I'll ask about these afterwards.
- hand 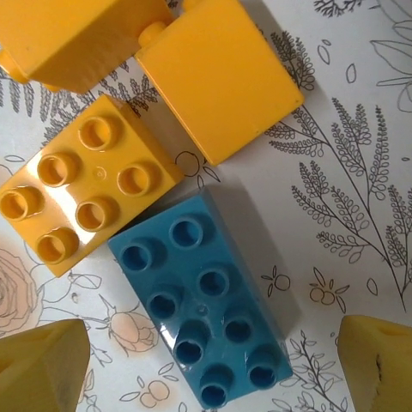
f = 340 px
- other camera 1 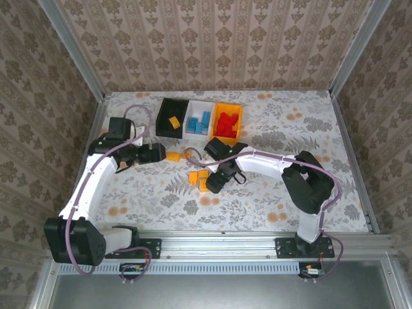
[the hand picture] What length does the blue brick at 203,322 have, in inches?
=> 2.4
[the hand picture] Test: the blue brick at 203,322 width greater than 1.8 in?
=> no
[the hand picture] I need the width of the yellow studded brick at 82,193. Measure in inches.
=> 1.2
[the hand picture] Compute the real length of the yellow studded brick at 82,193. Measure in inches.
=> 1.9
